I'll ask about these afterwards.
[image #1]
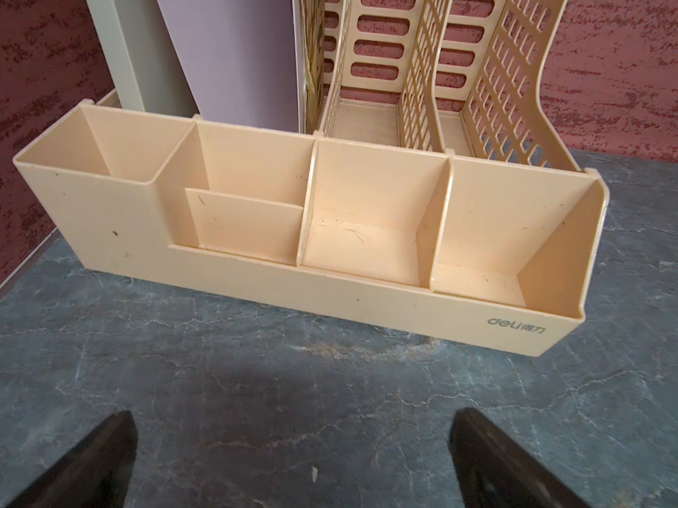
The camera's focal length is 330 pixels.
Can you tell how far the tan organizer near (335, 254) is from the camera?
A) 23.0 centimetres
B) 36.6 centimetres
A)
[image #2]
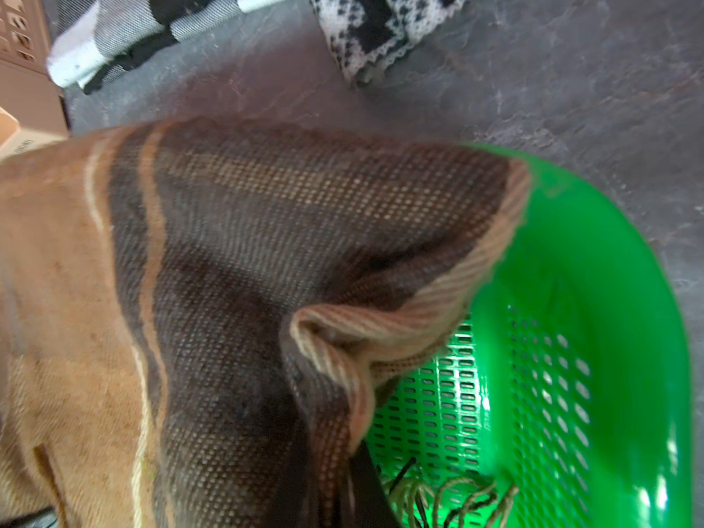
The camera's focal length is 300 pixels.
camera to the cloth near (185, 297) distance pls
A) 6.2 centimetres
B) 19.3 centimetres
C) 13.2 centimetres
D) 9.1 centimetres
D)
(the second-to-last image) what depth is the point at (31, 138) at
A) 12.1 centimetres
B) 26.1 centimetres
B)
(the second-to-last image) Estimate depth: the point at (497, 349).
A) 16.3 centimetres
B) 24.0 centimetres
B)
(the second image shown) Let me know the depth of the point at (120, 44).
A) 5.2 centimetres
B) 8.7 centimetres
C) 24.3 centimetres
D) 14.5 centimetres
C)
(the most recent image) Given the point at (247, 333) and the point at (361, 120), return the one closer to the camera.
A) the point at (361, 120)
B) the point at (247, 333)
B)
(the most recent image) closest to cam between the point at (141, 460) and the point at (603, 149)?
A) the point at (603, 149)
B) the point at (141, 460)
B)
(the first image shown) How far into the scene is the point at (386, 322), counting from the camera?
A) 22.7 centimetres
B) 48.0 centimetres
A)
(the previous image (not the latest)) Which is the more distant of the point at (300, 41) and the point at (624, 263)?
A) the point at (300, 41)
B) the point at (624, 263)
B)
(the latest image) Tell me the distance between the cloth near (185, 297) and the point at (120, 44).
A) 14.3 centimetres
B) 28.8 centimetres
B)
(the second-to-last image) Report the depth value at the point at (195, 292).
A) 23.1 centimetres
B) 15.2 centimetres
A)
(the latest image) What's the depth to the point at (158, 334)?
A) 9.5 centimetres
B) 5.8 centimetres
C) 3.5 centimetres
A)
